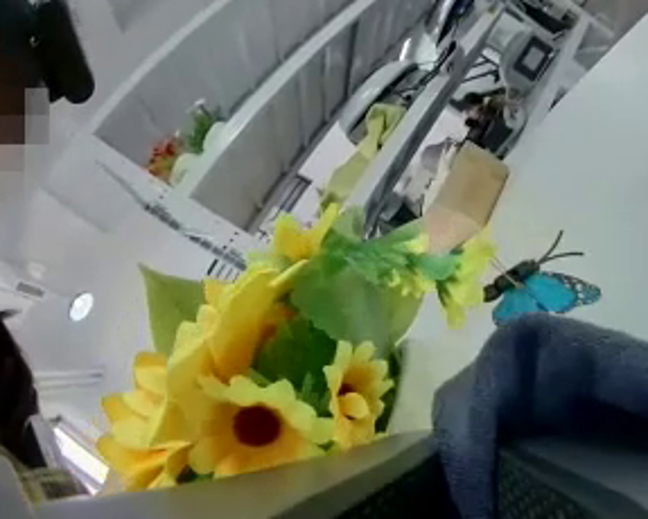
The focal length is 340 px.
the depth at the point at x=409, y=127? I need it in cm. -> Around 102 cm.
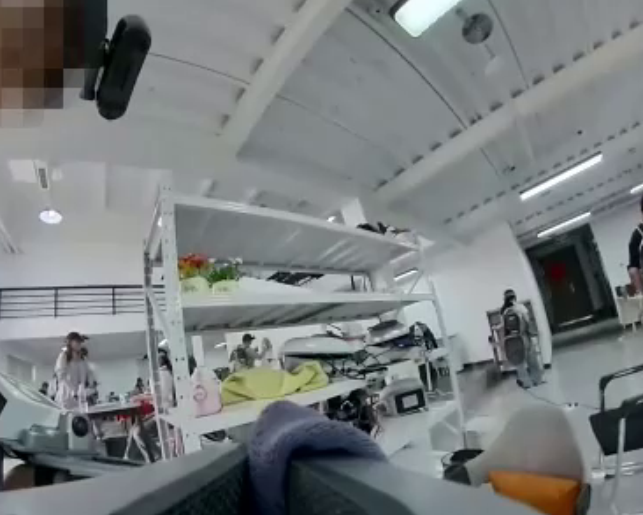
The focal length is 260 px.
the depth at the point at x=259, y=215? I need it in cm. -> Around 122 cm.
